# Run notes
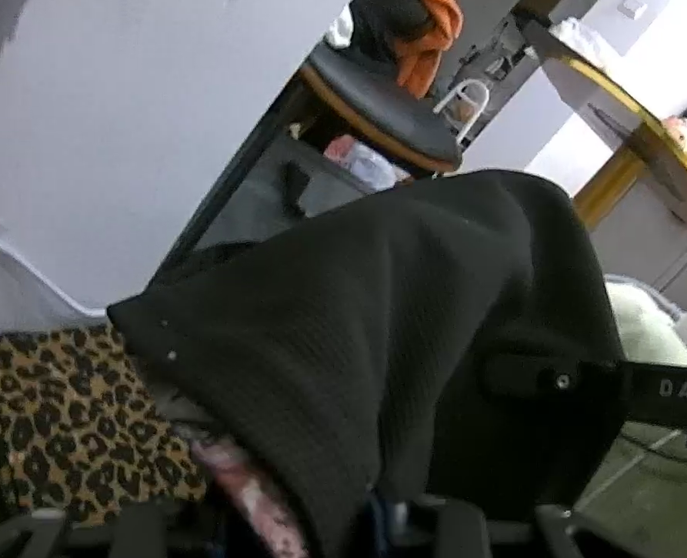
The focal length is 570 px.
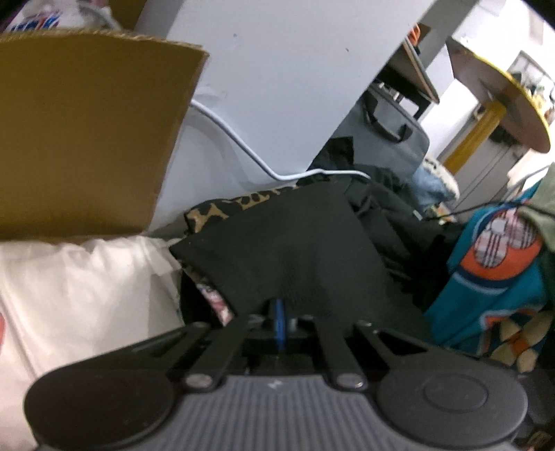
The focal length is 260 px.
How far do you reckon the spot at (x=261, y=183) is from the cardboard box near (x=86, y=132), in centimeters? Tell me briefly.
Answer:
Around 21.3 cm, point to point.
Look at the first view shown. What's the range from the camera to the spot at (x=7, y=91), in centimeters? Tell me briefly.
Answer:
It's roughly 32.9 cm from the lens.
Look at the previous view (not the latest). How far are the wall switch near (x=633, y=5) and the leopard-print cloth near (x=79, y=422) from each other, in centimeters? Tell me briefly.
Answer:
About 216.3 cm apart.
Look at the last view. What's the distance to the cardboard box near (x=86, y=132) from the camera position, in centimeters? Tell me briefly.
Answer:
Looks like 12.6 cm.
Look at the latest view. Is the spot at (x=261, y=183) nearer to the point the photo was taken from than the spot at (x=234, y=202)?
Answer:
Nope
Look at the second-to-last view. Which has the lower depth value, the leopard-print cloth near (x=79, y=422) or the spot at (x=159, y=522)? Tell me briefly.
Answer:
The spot at (x=159, y=522) is closer.
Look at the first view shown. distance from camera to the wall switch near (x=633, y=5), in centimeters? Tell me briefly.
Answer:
Close to 171.8 cm.
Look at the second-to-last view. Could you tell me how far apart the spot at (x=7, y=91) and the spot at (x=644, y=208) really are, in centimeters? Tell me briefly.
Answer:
~275.1 cm
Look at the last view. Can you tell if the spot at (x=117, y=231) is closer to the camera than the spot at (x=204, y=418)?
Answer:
Nope
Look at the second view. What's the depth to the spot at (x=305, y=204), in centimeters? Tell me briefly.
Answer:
Somewhere near 26.5 cm.
